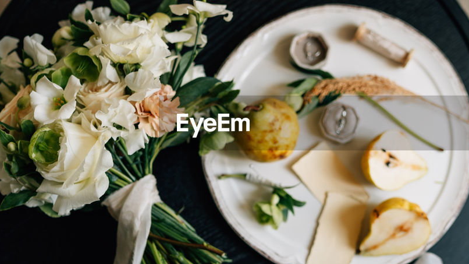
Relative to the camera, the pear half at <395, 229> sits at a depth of 66.7 centimetres.
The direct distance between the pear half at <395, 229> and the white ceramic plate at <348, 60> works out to 21.2 centimetres.
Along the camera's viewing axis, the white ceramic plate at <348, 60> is 72.3 centimetres out.
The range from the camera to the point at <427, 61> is 72.2 centimetres.
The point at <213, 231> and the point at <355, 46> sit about 28.5 centimetres from each other.
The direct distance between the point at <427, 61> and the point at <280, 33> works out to 18.7 centimetres.
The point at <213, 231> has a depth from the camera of 68.0 centimetres.
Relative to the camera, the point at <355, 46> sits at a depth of 72.5 centimetres.
